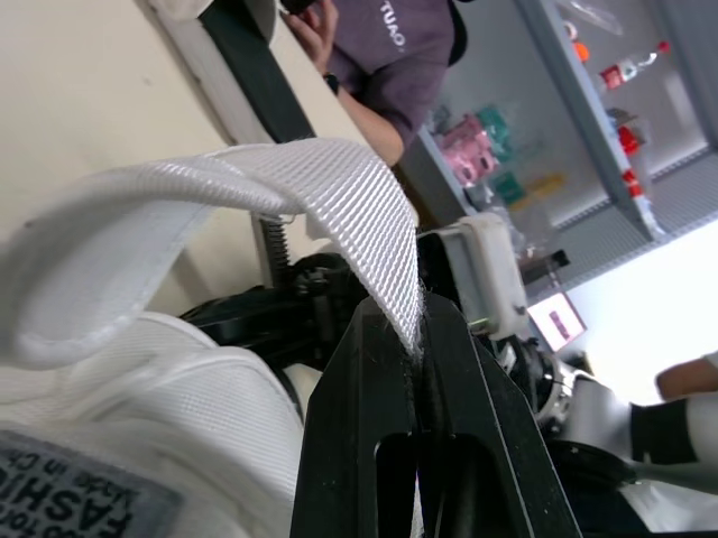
relative depth the point at (642, 464) wrt the white strap at (302, 181): 9.2 inches
dist the white strap at (302, 181) to the point at (264, 48): 13.1 inches
deeper of the point at (352, 66) and the point at (264, 48): the point at (352, 66)
more remote of the point at (356, 150) and the point at (435, 84): the point at (435, 84)
the point at (431, 336) depth value: 2.8 inches
depth at the point at (250, 458): 4.2 inches
